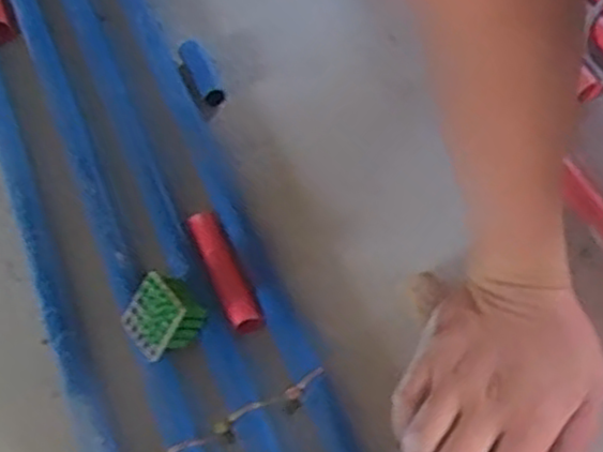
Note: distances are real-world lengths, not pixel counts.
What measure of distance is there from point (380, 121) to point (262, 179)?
0.107 metres

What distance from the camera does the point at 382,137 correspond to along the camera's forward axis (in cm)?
59.6

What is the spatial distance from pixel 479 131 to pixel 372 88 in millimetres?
247

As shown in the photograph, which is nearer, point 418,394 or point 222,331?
point 418,394

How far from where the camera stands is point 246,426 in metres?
0.462

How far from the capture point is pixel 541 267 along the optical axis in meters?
0.432

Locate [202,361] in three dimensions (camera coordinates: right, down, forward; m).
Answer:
(-0.061, 0.085, 0.482)

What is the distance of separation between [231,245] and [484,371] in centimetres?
21.0

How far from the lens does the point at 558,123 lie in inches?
15.25

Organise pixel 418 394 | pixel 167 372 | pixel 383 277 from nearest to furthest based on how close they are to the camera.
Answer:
pixel 418 394 < pixel 167 372 < pixel 383 277

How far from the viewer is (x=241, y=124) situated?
0.606 meters

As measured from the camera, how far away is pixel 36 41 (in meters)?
0.721

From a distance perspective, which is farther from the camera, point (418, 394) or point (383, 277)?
point (383, 277)

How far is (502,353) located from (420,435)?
2.60 inches

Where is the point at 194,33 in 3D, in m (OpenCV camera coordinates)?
(-0.091, -0.165, 0.654)

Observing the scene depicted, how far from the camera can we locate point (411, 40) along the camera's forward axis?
2.042 ft

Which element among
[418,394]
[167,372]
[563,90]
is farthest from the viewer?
[167,372]

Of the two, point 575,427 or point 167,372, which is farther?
point 167,372

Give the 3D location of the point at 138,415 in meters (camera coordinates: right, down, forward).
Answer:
(-0.100, 0.117, 0.482)

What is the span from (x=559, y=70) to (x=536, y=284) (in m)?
0.131

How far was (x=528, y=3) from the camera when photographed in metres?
0.342

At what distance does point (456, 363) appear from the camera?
426mm

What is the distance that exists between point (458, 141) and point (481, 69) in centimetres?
4.1
